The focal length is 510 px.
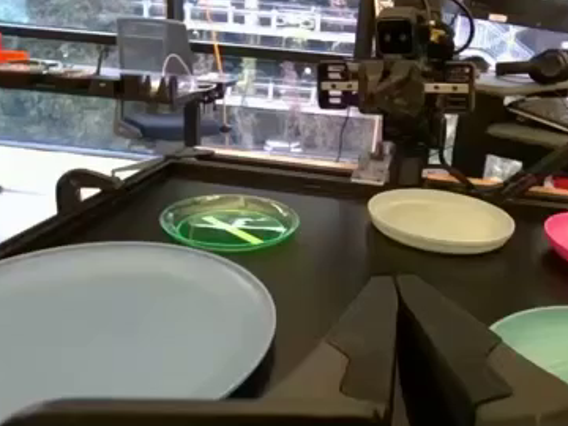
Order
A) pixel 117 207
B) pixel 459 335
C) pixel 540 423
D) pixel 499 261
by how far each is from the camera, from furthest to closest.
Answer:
pixel 117 207, pixel 499 261, pixel 459 335, pixel 540 423

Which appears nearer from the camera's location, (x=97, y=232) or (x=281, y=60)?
(x=97, y=232)

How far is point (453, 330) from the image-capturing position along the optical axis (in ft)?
0.246

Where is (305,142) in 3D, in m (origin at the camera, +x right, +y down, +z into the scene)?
(0.140, -0.435, 3.174)

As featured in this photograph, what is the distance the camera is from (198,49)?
3.110 metres

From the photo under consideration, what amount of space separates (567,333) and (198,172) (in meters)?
0.546

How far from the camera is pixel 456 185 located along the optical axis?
2.408 feet

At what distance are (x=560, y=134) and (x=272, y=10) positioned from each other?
7.669ft

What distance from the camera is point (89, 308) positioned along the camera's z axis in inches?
16.69

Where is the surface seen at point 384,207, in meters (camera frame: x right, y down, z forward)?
(0.131, -0.007, 0.655)

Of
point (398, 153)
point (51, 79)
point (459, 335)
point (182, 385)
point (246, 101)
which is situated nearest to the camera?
point (459, 335)

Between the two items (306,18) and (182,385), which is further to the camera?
(306,18)

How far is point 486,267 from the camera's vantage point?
535 millimetres

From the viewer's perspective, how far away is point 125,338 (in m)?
0.389

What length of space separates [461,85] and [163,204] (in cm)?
38.9

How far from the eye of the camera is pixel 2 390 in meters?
0.332

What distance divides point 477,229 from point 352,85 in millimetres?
231

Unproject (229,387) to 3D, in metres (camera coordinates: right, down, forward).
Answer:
(-0.033, 0.107, 0.322)

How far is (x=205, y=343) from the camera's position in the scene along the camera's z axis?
0.382 m

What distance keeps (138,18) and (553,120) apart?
7.927 feet

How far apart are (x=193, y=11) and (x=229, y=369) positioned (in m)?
3.021

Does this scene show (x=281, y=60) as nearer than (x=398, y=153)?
No

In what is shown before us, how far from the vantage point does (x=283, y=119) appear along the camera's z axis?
3160 mm
